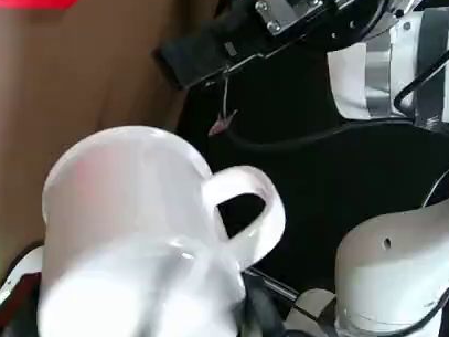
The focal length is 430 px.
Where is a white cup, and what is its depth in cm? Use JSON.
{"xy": [141, 287], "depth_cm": 12.4}
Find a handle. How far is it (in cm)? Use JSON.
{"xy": [257, 240], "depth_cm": 14.3}
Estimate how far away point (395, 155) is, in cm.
107.3
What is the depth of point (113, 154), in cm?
15.2
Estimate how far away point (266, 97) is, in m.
1.195
